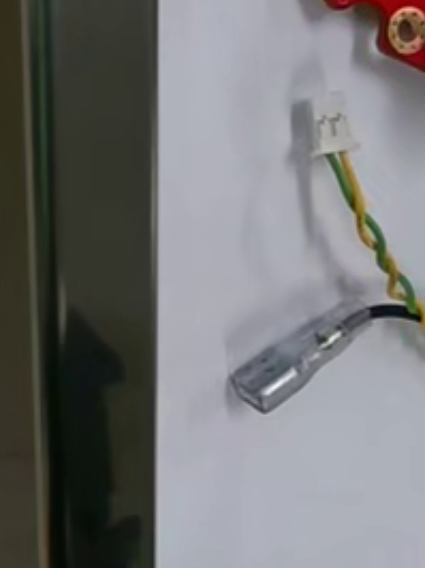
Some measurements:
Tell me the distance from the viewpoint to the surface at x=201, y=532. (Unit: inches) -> Around 5.7 inches
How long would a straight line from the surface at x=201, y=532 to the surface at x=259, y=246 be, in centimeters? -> Around 5.0 centimeters
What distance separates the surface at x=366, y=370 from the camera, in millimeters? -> Around 150 millimeters
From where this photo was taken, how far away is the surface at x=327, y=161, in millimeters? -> Around 132 millimeters
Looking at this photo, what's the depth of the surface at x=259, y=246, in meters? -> Around 0.132 meters
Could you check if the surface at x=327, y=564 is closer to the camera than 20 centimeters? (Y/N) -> Y
